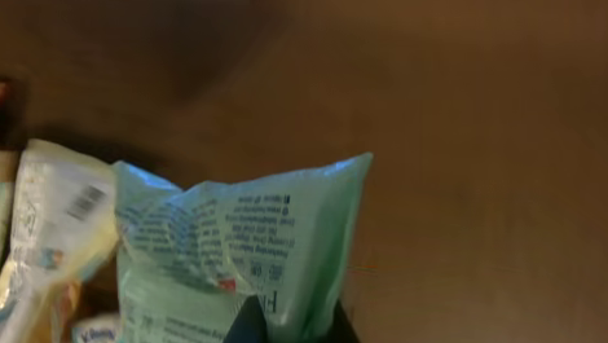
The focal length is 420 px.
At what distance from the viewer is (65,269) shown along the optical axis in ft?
0.937

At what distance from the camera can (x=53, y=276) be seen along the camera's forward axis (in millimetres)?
281

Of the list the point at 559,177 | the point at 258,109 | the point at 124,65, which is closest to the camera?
the point at 559,177

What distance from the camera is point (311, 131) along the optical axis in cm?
32.4

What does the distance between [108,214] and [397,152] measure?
213 millimetres

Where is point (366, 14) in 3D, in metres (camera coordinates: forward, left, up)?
(0.326, -0.049, 0.122)

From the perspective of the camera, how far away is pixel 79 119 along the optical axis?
36.3cm

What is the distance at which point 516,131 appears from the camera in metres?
0.298

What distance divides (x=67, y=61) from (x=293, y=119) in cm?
21.9

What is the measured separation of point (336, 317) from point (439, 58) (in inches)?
10.78

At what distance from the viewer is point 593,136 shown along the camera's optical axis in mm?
289

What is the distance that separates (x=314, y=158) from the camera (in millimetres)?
322

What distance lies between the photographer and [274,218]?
0.098 meters

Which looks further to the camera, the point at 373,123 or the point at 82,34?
the point at 82,34

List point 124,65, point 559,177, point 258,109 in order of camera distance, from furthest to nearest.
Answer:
point 124,65
point 258,109
point 559,177

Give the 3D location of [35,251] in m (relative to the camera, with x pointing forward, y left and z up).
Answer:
(0.294, 0.193, -0.058)

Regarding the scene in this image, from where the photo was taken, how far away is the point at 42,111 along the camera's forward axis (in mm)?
371

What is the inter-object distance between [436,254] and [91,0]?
1.205 ft

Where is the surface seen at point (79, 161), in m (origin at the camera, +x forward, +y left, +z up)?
(0.313, 0.171, 0.008)

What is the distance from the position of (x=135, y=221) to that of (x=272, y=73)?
218mm

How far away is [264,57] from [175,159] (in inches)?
4.37

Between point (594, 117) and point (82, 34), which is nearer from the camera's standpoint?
point (594, 117)

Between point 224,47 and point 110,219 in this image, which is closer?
point 110,219
